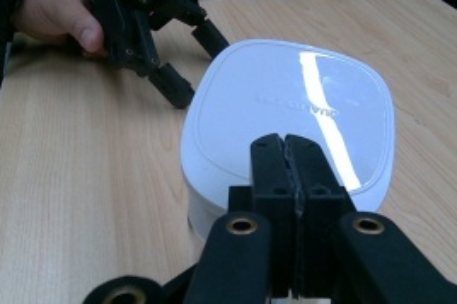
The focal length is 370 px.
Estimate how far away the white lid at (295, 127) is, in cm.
13.3
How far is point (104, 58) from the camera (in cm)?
36.4
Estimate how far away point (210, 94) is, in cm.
14.4
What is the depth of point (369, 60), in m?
0.419
